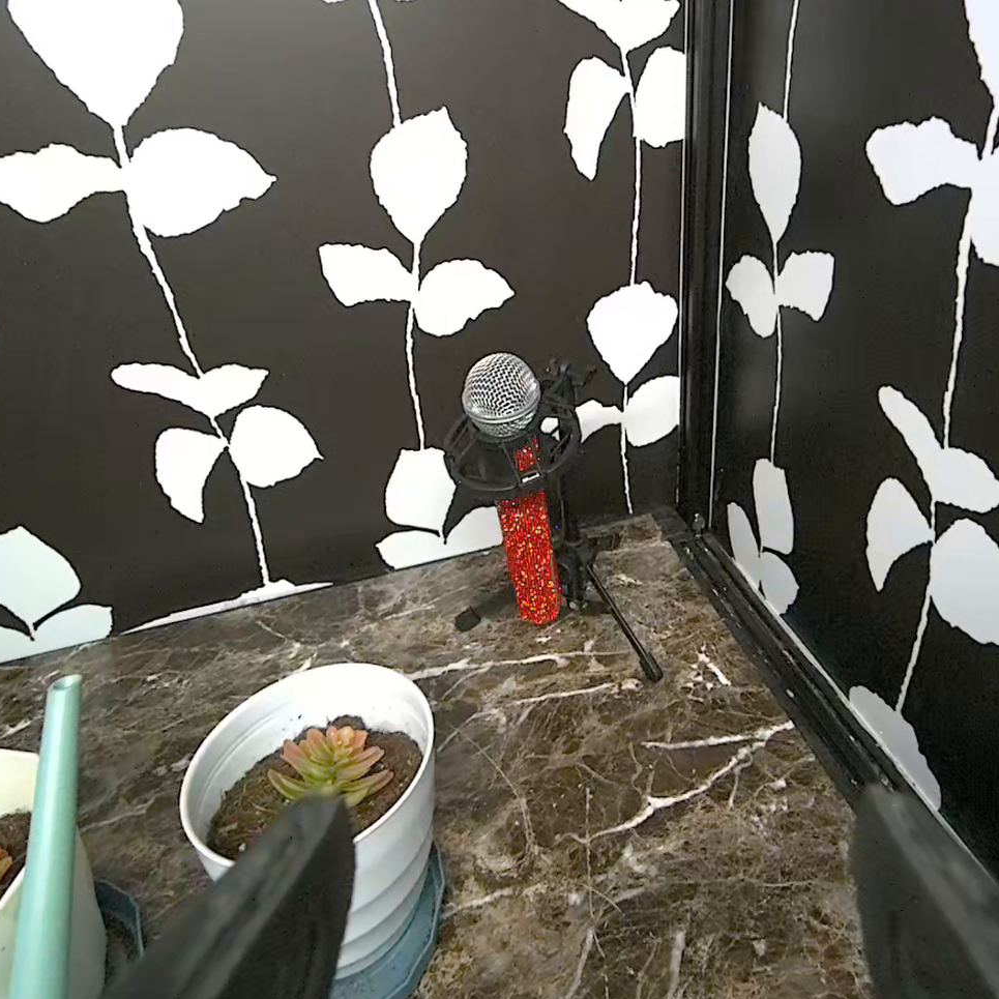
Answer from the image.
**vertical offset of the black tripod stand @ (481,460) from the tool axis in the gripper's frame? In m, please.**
0.147 meters down

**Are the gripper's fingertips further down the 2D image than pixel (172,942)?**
No

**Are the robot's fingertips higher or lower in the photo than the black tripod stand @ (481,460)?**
Lower

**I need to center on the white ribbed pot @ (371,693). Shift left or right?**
Left

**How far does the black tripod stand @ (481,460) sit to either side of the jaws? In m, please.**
0.080 meters left

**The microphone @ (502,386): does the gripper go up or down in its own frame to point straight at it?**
Down

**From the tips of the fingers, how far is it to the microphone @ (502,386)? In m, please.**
0.371 meters

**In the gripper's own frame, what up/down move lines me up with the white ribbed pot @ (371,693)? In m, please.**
0.247 meters down

